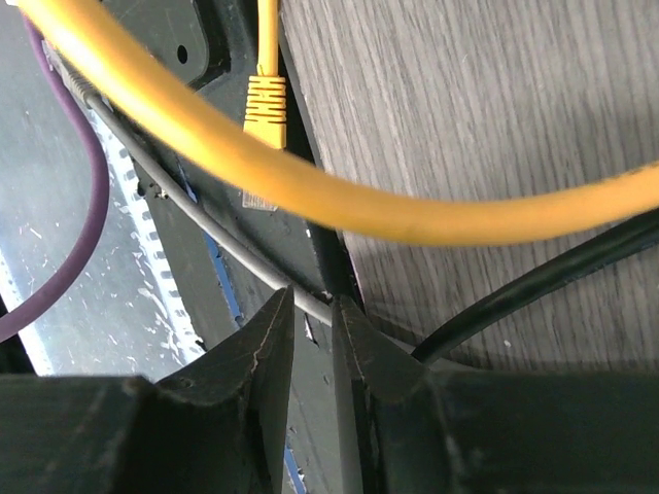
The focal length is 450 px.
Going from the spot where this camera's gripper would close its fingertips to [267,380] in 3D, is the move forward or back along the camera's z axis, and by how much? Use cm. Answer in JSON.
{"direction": "back", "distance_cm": 5.6}

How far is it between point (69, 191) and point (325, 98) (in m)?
0.23

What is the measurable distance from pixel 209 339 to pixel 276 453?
11.7 cm

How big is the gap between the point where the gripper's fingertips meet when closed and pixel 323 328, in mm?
24

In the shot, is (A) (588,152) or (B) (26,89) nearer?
(A) (588,152)

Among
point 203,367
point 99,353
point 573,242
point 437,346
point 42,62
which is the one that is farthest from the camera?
point 99,353

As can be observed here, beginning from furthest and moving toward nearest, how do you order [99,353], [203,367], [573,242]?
[99,353] → [573,242] → [203,367]

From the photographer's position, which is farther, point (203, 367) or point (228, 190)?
point (228, 190)

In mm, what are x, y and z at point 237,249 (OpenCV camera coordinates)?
(-36, 1, 173)

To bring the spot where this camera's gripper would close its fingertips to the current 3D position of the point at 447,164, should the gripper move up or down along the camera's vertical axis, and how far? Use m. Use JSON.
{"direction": "up", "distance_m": 0.039}

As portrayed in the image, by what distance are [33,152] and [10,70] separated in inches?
2.10

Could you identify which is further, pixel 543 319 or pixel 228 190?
pixel 228 190

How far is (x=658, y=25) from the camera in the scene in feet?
0.27

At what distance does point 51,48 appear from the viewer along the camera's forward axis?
0.21m

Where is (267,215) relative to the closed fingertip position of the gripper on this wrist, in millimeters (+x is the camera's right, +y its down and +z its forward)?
(-16, -29, 17)

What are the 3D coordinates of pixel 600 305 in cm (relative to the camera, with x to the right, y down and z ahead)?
(6.3, 1.3, 10.4)

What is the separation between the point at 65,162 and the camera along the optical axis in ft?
0.89

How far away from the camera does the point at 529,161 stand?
10.3 cm

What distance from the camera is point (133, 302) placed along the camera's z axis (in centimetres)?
27.3

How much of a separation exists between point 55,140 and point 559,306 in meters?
0.29

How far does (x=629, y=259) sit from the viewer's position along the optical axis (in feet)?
0.32

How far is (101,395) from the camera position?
33 millimetres

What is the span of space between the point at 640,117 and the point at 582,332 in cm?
5.0

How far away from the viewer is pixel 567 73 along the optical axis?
0.09m

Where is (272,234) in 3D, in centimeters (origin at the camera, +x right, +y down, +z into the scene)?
(-2.2, -0.5, 16.8)

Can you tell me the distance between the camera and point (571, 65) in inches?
3.62

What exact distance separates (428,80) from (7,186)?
398mm
